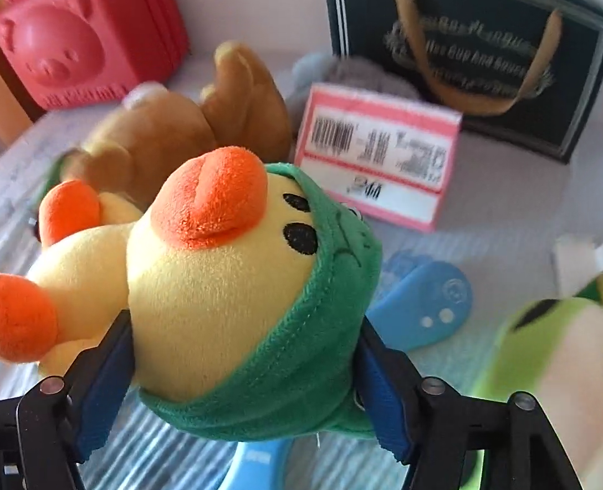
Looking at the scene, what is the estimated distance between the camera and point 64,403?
0.061 metres

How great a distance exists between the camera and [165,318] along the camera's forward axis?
93mm

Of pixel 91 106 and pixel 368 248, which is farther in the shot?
pixel 91 106

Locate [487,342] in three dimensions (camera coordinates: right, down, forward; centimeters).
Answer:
(13.4, 6.8, 21.0)

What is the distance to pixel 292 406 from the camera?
0.329 ft

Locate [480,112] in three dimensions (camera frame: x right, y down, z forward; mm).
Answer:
(173, -119, 273)

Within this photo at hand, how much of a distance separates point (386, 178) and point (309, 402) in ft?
0.551

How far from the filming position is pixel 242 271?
9.1cm

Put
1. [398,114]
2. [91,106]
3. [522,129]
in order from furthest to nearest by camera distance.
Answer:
[91,106] → [522,129] → [398,114]

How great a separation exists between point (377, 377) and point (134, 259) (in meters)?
0.085

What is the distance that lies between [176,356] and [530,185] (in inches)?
13.05

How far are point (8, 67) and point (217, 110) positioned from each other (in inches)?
23.98

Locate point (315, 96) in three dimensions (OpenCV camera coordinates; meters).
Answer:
(0.013, -0.109, 0.237)

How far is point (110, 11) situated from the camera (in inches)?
11.08

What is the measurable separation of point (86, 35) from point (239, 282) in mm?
416

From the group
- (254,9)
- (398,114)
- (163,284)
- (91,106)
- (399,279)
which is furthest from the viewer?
(91,106)

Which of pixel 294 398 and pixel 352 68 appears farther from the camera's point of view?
pixel 352 68

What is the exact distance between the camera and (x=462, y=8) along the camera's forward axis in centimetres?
21.0

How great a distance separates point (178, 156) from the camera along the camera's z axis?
0.668 ft

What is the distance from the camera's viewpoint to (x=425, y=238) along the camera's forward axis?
0.852ft

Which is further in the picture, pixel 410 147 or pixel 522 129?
pixel 522 129

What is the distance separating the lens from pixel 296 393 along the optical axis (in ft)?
0.317

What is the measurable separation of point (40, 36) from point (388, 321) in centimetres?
52.4
